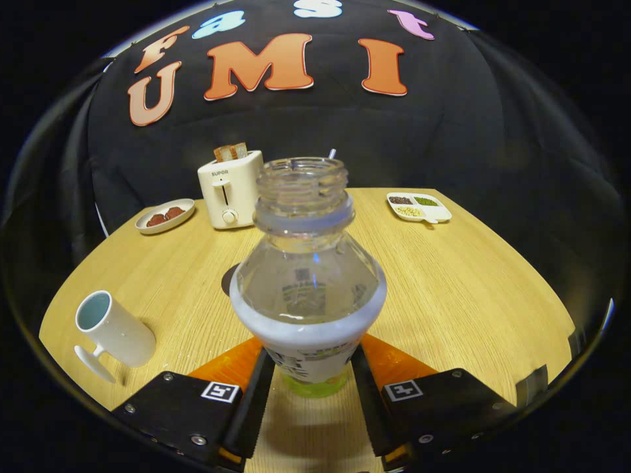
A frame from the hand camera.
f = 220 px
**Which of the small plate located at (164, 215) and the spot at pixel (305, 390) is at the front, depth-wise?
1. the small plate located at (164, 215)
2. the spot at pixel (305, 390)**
2

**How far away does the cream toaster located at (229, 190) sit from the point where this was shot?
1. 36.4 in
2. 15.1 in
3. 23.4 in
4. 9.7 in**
2

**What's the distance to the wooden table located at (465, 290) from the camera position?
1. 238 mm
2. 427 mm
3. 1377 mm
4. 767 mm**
1

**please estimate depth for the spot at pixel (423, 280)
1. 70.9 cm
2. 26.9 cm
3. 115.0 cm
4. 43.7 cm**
2

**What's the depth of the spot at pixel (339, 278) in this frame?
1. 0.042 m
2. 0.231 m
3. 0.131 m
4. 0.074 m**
4

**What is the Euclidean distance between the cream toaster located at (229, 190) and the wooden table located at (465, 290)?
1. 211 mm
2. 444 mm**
2

